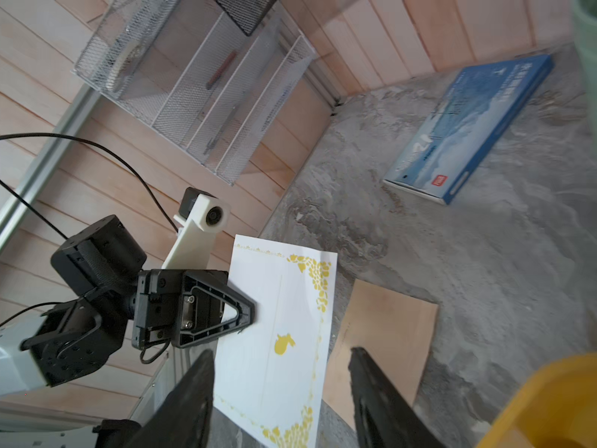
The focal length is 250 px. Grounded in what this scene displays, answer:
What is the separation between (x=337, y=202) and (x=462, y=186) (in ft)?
0.667

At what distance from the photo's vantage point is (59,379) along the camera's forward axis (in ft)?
0.756

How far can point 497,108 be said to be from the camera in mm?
296

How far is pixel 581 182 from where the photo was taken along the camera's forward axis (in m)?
0.227

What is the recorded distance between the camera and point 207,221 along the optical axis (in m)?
0.238

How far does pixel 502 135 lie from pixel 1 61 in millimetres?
775

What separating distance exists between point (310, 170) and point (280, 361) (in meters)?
0.466

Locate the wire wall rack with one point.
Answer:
[193, 77]

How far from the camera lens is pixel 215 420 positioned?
0.415 meters

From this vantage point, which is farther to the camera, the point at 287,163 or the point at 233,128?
the point at 287,163

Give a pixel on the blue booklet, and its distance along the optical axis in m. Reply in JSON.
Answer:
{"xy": [472, 128], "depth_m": 0.309}

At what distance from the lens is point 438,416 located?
222mm

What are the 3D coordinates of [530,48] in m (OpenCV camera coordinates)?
(0.297, -0.210, 0.335)

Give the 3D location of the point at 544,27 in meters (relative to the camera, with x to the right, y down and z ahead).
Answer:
(0.301, -0.226, 0.322)

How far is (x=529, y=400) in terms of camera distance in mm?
144

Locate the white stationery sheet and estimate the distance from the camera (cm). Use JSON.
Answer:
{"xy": [282, 302], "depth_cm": 19.3}

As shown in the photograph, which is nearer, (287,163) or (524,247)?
(524,247)

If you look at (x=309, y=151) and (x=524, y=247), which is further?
(x=309, y=151)

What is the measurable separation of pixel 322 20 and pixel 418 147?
0.362m

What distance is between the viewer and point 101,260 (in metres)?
0.227
